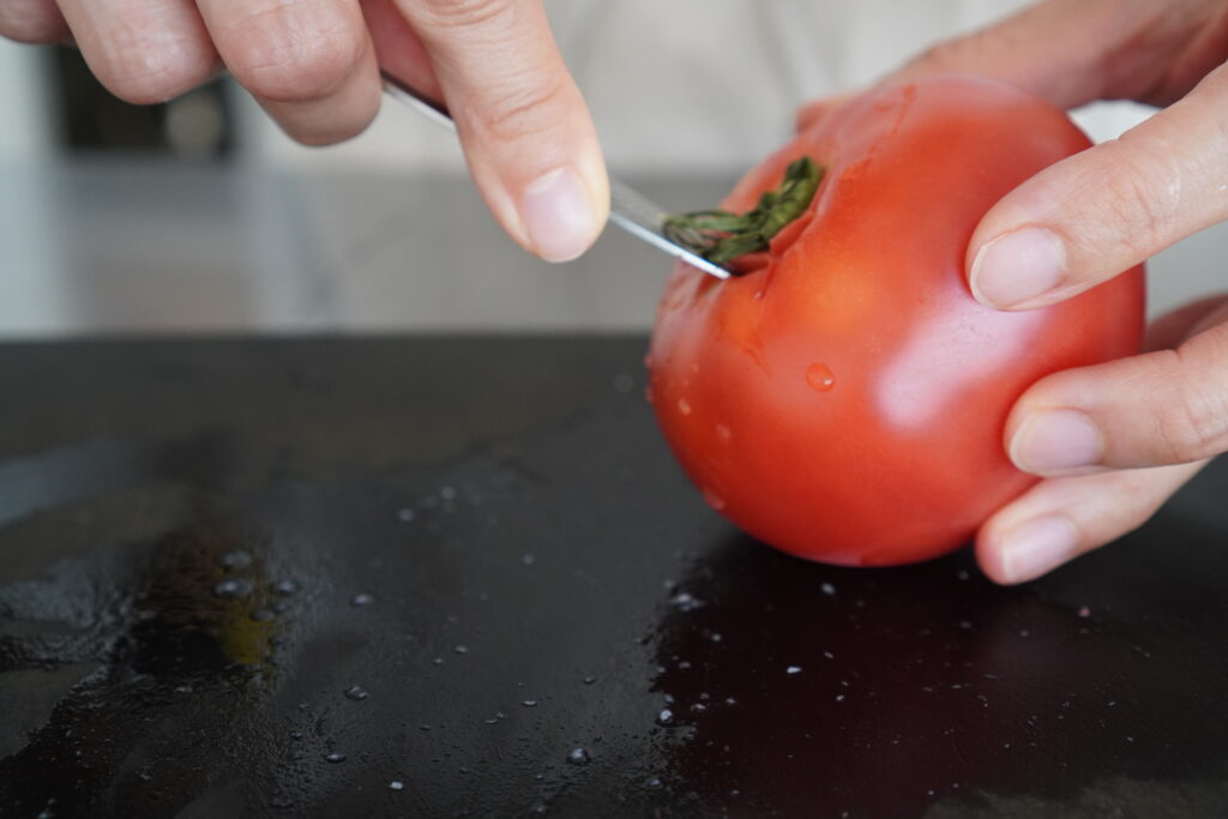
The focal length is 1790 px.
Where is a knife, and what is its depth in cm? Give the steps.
Position in the image: (621, 194)
Endpoints: (380, 73), (727, 270)
Size in the image = sqrt((727 - 380)^2 + (270 - 73)^2) = 399 px
Real size ≈ 6.2 cm
Distance = focal length * real size / size in the image = 1790 * 6.2 / 399 = 27.8 cm
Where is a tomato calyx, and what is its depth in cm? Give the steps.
Position in the image: (751, 223)
Endpoints: (684, 247), (822, 181)
Size in the image = sqrt((822 - 684)^2 + (247 - 181)^2) = 153 px
Real size ≈ 2.4 cm
Distance = focal length * real size / size in the image = 1790 * 2.4 / 153 = 28.1 cm
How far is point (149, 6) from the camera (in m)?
0.26
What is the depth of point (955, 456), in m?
0.27
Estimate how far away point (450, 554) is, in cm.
31.1
